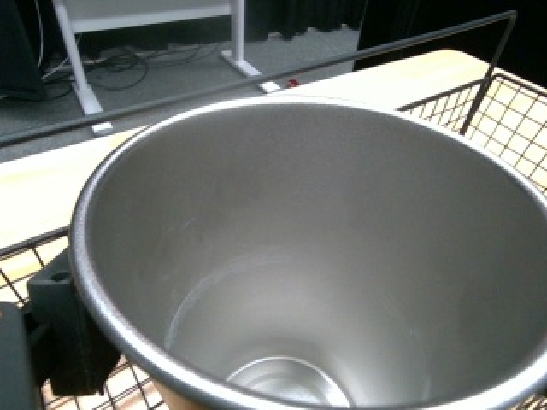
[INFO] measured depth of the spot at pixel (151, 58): 181.9 centimetres
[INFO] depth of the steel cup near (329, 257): 11.6 centimetres
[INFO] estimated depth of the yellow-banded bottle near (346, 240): not found
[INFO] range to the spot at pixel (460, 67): 46.9 centimetres
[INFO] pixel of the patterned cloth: not found
